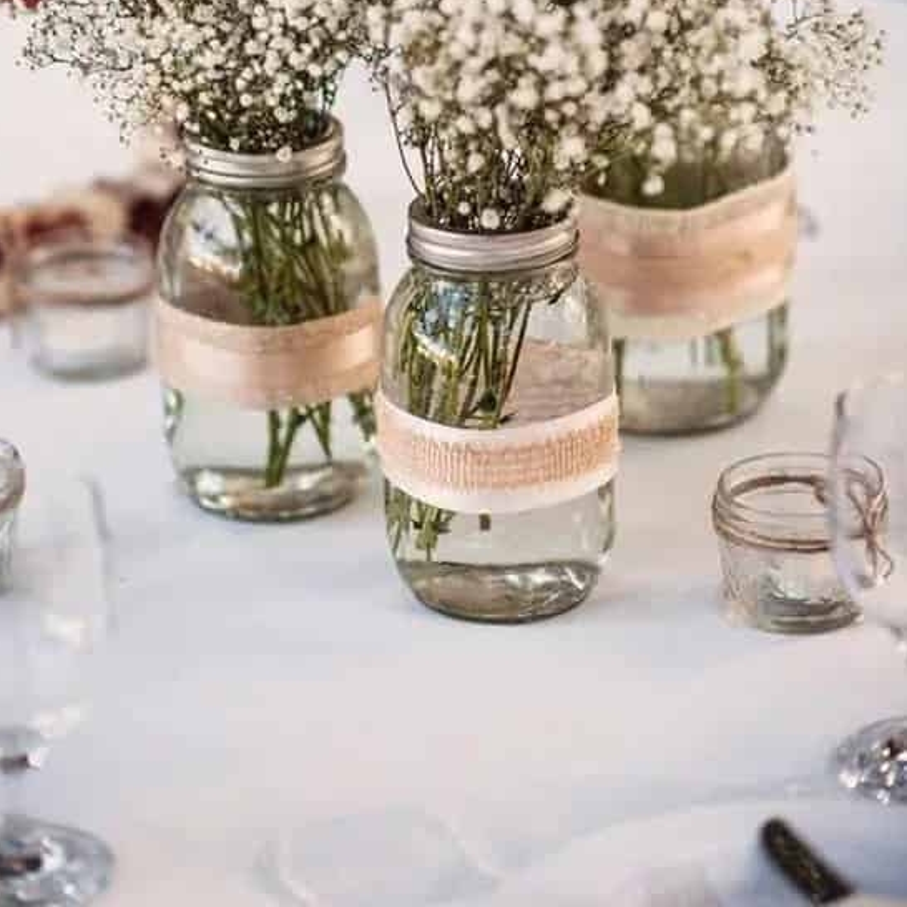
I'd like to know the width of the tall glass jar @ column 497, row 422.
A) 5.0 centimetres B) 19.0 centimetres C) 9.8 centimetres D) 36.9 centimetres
C
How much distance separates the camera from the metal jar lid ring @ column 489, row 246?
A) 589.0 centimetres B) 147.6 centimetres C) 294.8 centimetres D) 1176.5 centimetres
B
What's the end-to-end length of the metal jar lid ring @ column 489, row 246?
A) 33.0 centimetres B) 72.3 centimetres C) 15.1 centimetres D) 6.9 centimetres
D
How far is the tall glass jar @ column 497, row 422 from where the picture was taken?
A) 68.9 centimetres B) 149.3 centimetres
B
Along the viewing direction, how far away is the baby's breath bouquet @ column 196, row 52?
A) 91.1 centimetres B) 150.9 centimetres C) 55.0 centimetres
B
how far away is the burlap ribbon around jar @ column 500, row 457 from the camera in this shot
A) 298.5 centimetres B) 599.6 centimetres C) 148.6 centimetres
C
